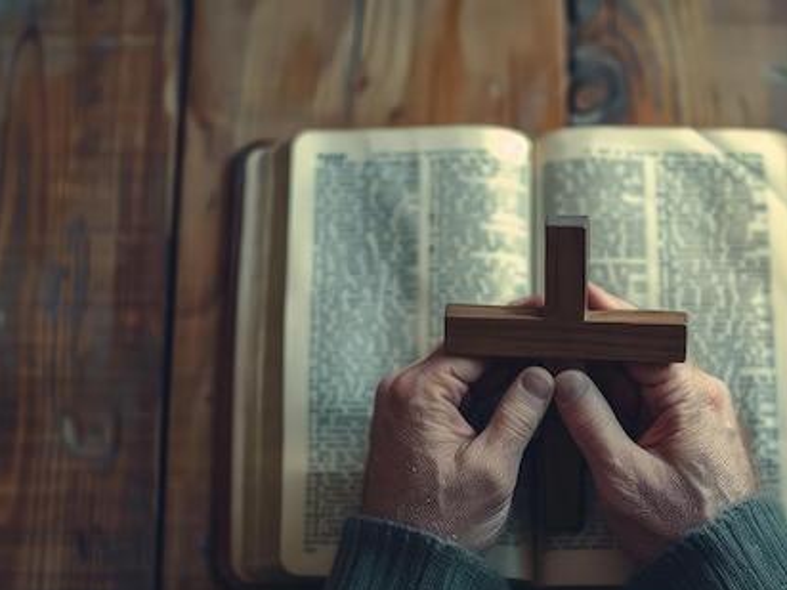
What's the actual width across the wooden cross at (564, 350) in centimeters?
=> around 10.9cm
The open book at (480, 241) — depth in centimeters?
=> around 92.1cm
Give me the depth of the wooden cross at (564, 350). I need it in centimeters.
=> around 82.2cm
